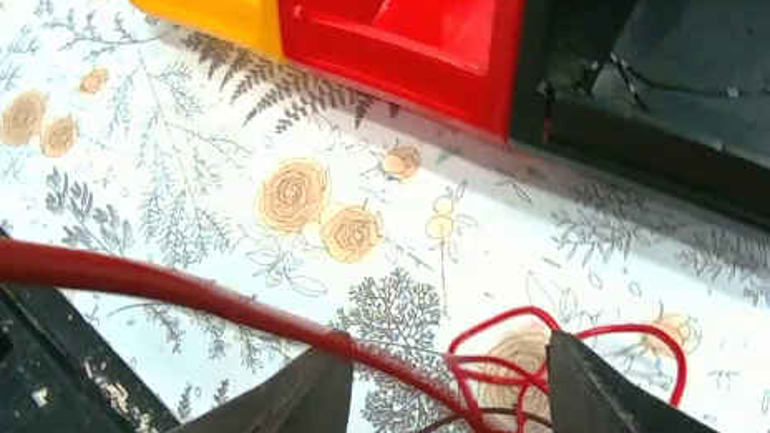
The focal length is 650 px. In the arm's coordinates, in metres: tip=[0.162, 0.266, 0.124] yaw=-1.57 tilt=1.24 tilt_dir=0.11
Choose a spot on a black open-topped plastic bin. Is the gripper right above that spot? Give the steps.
Black open-topped plastic bin: pixel (747, 19)
Going straight down, the gripper lands at: (542, 403)
Error right in the image ≈ 0.094 m
Error up in the image ≈ 0.149 m
Image right, in the arm's axes = (cos(yaw), sin(yaw)) = (cos(-1.57), sin(-1.57)) = (0.001, -1.000)
Image up, in the arm's axes = (-sin(yaw), cos(yaw)) = (1.000, 0.001)
Move = error right × image right + error up × image up = 0.094 × (0.001, -1.000) + 0.149 × (1.000, 0.001) = (0.149, -0.094) m
Goal = tip + move = (0.162, 0.266) + (0.149, -0.094) = (0.311, 0.172) m
Length of the move = √(0.149² + (-0.094)²) = 0.176 m
Lined up (within 0.02 m)? 0.176 ≥ 0.02, so no
